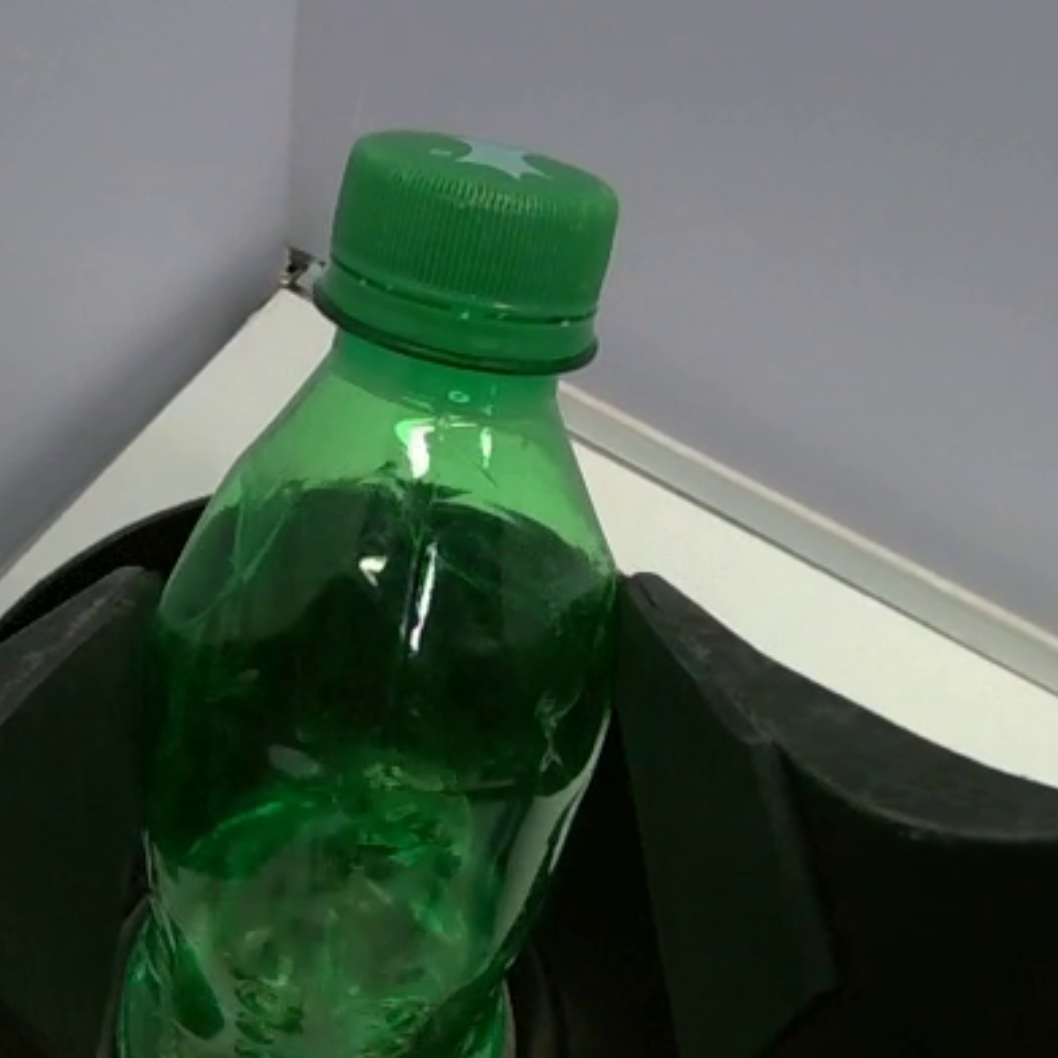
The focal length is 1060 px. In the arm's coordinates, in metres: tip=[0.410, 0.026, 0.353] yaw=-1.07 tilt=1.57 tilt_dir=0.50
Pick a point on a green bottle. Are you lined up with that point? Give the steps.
Green bottle: at (379, 649)
Going straight down, the gripper lands at: (395, 597)
Offset right in the image ~ -0.005 m
Offset up in the image ~ -0.021 m
Image right, in the arm's axes = (cos(yaw), sin(yaw)) = (cos(-1.07), sin(-1.07)) = (0.480, -0.877)
Image up, in the arm's axes = (-sin(yaw), cos(yaw)) = (0.877, 0.480)
Move = offset right * image right + offset up * image up = -0.005 * (0.480, -0.877) + (-0.021) * (0.877, 0.480) = (-0.021, -0.006) m
New position = tip + move = (0.410, 0.026) + (-0.021, -0.006) = (0.389, 0.020) m
Length of the move = sqrt((-0.021)**2 + (-0.006)**2) = 0.022 m
Lined up (within 0.02 m)? 0.022 >= 0.02, so no
